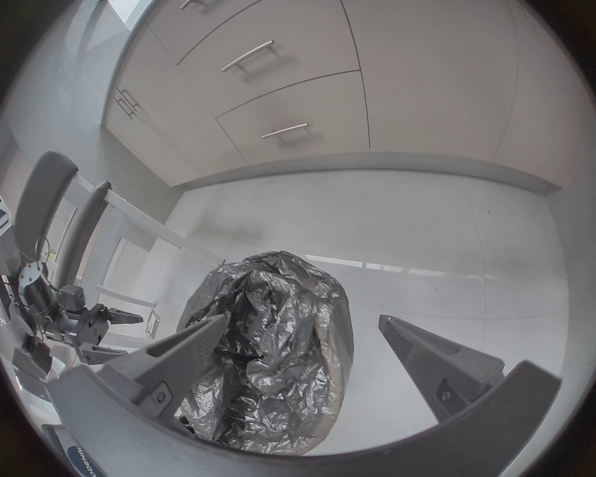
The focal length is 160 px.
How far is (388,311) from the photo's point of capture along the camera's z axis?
30.6cm

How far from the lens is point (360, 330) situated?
305mm

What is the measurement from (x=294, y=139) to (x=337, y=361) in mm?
510

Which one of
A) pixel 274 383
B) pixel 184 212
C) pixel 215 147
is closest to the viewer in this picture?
pixel 274 383

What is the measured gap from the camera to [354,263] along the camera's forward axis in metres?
0.381

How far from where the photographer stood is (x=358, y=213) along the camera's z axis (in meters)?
0.442

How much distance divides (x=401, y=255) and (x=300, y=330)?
0.329m

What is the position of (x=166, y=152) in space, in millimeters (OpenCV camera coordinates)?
(-671, -440, 616)

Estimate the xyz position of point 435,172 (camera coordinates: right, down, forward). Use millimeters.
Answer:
(453, -217, 403)

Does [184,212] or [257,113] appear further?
[184,212]

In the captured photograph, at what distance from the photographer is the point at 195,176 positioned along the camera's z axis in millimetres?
751

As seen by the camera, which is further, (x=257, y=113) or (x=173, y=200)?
(x=173, y=200)

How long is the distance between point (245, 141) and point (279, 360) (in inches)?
23.07

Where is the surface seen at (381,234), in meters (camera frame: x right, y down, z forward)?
(0.219, -0.010, 0.388)

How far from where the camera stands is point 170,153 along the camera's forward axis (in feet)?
2.045

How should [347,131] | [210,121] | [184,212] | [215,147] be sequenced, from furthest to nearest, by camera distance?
[184,212] → [215,147] → [210,121] → [347,131]

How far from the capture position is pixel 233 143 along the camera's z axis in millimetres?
500

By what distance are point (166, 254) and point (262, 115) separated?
84.0 cm

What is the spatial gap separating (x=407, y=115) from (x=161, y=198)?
133.9 centimetres

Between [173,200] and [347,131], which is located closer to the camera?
[347,131]

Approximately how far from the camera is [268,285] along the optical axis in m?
0.173

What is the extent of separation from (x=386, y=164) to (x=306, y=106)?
30.7cm

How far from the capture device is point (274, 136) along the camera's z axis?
436 mm
